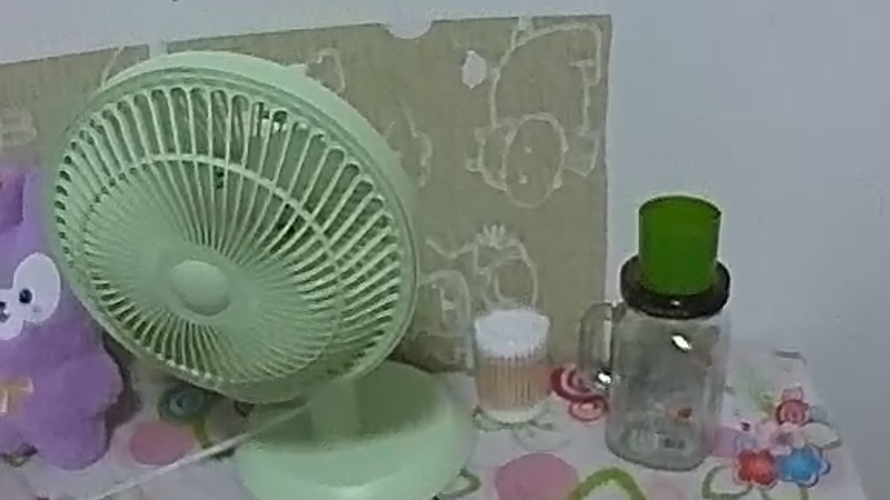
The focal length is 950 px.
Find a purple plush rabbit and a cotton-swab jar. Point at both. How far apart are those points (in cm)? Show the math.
Purple plush rabbit: at (36, 326), depth ≈ 62.6 cm
Cotton-swab jar: at (515, 363), depth ≈ 67.5 cm
Difference in the image plane ≈ 34.7 cm
Depth difference = 67.5 - 62.6 = 4.9 cm
Distance = √(difference in the image plane² + depth difference²) = √(34.7² + 4.9²) = 35.0 cm
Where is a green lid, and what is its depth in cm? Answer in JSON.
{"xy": [681, 243], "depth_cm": 57.0}
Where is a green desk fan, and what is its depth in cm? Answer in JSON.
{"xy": [251, 270], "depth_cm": 46.6}
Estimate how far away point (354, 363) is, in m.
0.538
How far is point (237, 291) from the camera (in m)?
0.473
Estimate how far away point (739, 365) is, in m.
0.754
